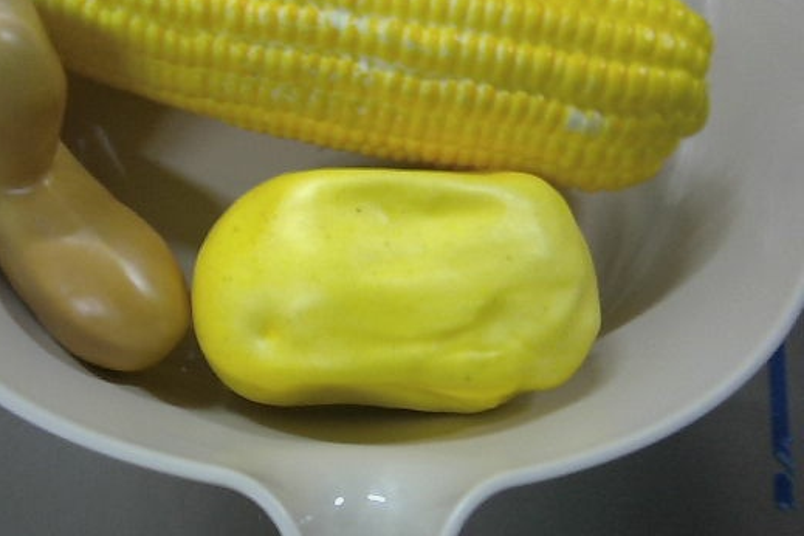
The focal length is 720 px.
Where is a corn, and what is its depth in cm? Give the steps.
Position in the image: (567, 79)
Edges: (109, 83), (705, 83)
Apparent span = 705 - 109 = 596 px
True span ~ 13.7 cm
Depth = focal length * true span / apparent span = 720 * 13.7 / 596 = 16.6 cm
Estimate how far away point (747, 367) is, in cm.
14.7
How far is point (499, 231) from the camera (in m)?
0.156
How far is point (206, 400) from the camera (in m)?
0.177
